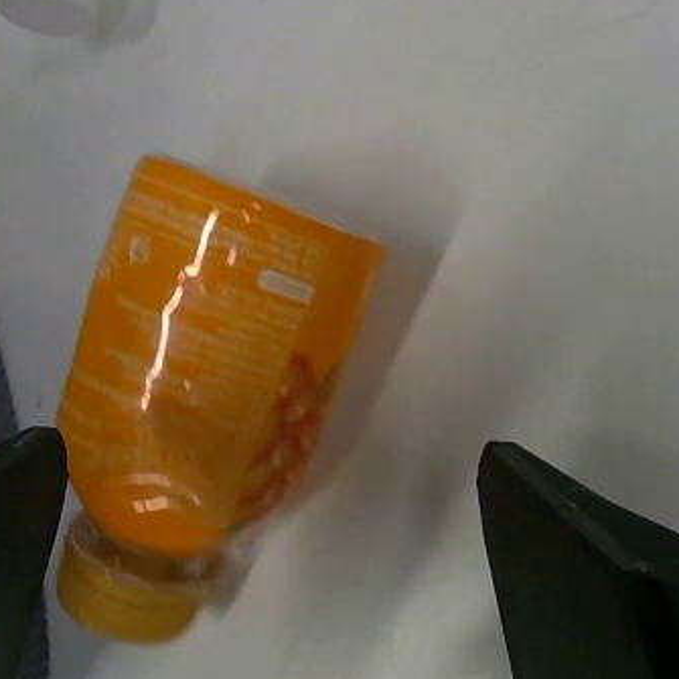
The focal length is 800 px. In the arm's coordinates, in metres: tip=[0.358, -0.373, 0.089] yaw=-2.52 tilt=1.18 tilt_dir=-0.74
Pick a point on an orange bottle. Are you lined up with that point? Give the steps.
Orange bottle: pixel (230, 296)
Going straight down, the gripper lands at: (386, 489)
Gap right in the picture: about -0.012 m
Gap up in the picture: about 0.035 m
Picture right, in the arm's axes = (cos(yaw), sin(yaw)) = (cos(-2.52), sin(-2.52)) = (-0.813, -0.582)
Picture up, in the arm's axes = (-sin(yaw), cos(yaw)) = (0.582, -0.813)
Move = gap right * picture right + gap up * picture up = -0.012 * (-0.813, -0.582) + 0.035 * (0.582, -0.813) = (0.030, -0.021) m
Goal = tip + move = (0.358, -0.373) + (0.030, -0.021) = (0.388, -0.394) m
Length of the move = sqrt(0.030^2 + (-0.021)^2) = 0.037 m
Lined up (within 0.02 m)? 0.037 >= 0.02, so no
